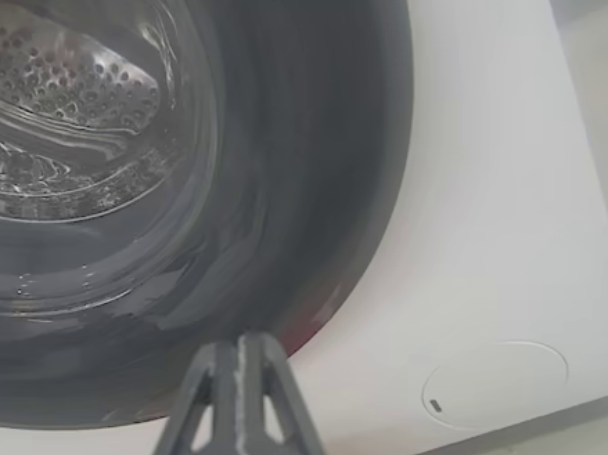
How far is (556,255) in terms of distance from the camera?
0.443m

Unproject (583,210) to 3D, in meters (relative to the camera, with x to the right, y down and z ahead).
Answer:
(0.162, -0.009, 0.422)

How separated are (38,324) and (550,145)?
0.347 m

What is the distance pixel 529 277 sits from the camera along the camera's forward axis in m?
0.455

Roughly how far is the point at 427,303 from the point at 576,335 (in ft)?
0.387

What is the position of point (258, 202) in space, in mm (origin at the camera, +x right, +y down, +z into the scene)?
(-26, -13, 379)

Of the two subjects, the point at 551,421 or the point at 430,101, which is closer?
the point at 430,101

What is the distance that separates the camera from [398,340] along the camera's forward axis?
48.4 cm

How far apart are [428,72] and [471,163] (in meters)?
0.063

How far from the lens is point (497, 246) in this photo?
434 millimetres

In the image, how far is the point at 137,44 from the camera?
0.402m

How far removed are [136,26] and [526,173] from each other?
0.236 meters

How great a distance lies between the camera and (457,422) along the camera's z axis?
553mm

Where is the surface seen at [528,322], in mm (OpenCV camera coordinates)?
(152, 66, 482)

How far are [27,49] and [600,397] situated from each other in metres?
0.487

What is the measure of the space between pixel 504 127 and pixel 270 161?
0.414ft

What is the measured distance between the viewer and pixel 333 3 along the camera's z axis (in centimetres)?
29.6

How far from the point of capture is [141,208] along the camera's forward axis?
46.2cm

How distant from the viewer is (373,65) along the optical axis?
0.309 meters
